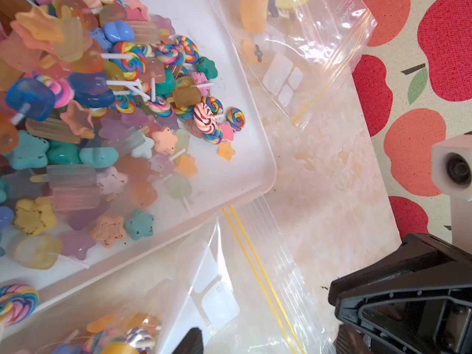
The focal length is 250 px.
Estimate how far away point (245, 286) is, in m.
0.272
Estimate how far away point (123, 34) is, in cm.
18.4
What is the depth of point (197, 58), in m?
0.267
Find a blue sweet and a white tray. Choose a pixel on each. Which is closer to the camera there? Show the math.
Blue sweet: pixel (27, 155), depth ≈ 14.9 cm
White tray: pixel (227, 183), depth ≈ 27.6 cm
Compare the depths: 14.9 < 27.6
Closer: blue sweet
